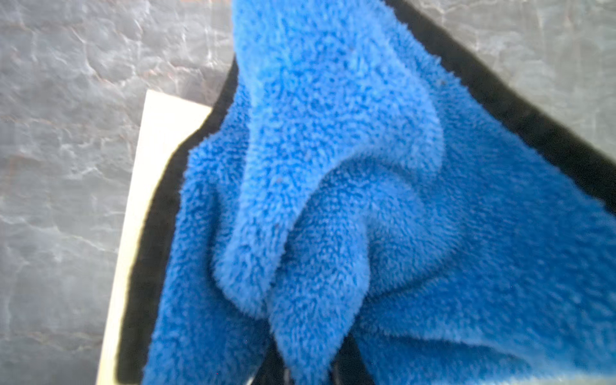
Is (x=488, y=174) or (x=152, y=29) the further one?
(x=152, y=29)

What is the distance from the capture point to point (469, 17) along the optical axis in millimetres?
105

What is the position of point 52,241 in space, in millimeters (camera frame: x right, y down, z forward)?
(-132, 25, 112)

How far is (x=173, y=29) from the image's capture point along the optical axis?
10.3 centimetres

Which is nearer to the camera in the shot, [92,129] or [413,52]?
[413,52]

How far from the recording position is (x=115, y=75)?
4.13 inches

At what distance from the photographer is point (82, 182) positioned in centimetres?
10.9

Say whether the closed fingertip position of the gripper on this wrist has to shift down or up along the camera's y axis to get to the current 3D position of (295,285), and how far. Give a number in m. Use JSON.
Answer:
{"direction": "up", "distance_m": 0.026}

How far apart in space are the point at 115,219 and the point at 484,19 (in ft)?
0.680

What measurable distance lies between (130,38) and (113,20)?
1.1 centimetres

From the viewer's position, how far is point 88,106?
0.106 m

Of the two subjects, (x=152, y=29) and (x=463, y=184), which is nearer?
(x=463, y=184)

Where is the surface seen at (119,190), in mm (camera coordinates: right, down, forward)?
(-96, 0, 110)

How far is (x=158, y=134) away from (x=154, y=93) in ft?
0.060

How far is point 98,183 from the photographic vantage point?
0.110 m

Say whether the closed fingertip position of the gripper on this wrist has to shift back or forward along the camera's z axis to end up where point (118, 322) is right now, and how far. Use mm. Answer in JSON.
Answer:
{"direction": "forward", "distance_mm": 21}

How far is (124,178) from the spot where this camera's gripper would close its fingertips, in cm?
11.4

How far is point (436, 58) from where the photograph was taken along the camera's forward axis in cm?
8.4

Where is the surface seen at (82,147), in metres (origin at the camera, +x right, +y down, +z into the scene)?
(-0.112, -0.020, 0.108)

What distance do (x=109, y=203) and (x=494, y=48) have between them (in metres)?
0.207

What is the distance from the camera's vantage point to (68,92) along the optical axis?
0.105 metres

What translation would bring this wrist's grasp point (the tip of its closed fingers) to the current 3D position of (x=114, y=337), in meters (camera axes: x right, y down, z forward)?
(-0.109, 0.023, 0.022)

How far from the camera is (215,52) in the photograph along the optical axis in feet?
0.343

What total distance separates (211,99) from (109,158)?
59 mm

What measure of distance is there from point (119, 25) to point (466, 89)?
157mm
